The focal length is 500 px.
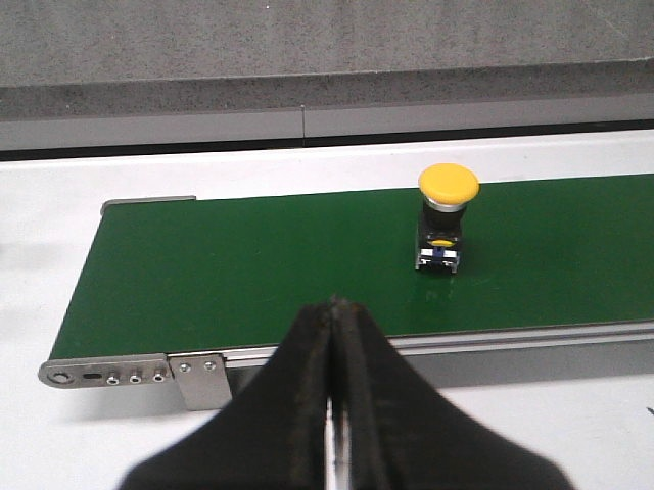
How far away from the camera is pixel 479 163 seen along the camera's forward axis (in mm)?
567

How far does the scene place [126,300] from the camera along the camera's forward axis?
1.154 ft

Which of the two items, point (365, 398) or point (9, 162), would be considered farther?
point (9, 162)

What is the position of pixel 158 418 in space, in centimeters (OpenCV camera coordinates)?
(-12.1, 14.0, 36.1)

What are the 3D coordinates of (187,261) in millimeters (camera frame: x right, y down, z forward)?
(-106, 30, 378)

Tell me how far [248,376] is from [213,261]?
9.1 centimetres

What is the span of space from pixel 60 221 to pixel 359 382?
1.672 ft

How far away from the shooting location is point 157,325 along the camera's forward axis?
0.336 metres

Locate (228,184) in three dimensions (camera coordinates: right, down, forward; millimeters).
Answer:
(-109, -42, 550)

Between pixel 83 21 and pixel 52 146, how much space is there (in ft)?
0.559

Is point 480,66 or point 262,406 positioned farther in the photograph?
point 480,66

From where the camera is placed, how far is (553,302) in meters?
0.342

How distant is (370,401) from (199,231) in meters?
0.345

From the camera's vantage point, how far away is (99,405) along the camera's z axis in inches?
14.49

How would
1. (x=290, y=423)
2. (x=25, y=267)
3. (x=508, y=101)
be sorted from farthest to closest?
(x=508, y=101) > (x=25, y=267) > (x=290, y=423)

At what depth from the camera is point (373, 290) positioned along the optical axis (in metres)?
0.354

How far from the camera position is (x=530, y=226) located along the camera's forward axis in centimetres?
39.6

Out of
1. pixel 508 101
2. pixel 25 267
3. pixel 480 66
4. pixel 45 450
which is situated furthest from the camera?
pixel 508 101

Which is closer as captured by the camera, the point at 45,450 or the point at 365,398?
the point at 365,398

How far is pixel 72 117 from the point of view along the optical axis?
553 millimetres

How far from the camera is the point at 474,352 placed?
13.47 inches

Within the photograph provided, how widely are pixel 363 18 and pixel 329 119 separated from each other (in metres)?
0.148

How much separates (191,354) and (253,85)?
0.315 meters
